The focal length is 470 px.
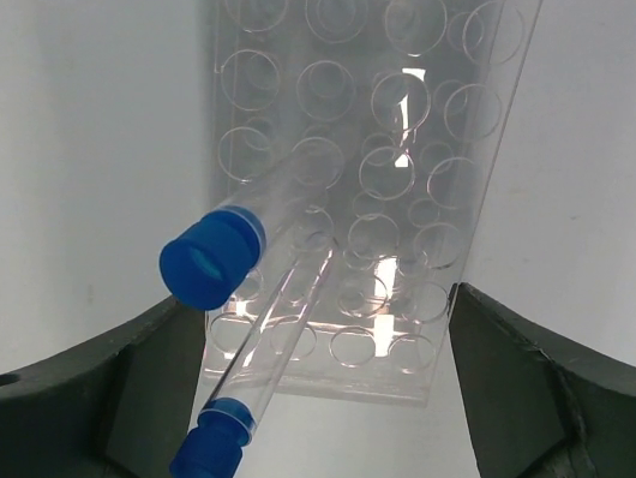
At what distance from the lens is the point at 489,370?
4.23 inches

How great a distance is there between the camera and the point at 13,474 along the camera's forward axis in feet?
0.202

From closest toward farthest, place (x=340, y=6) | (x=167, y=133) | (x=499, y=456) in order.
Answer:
(x=499, y=456), (x=340, y=6), (x=167, y=133)

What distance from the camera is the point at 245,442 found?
0.107m

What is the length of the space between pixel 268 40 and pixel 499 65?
7.1 cm

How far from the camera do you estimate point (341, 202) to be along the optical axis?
0.155 meters

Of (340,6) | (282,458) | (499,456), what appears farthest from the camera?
(282,458)

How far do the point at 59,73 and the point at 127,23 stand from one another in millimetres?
28

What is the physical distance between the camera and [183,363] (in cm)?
12.1

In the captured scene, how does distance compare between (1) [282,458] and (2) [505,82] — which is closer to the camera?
(2) [505,82]

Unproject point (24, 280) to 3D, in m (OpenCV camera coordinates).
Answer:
(-0.112, 0.016, 0.181)

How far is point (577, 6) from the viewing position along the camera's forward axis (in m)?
0.137

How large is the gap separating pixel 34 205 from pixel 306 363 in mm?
114

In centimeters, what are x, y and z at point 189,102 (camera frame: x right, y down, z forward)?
(-4.1, -4.4, 15.2)

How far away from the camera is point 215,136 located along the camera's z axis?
156 millimetres

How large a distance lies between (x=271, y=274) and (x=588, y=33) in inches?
4.97

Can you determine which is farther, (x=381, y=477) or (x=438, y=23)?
(x=381, y=477)

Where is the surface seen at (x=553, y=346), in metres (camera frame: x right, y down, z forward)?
(0.046, 0.021, 0.090)

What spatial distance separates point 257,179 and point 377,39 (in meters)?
0.057

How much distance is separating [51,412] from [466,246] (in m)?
0.136

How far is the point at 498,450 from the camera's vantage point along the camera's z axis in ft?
0.335

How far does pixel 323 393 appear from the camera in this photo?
0.197m
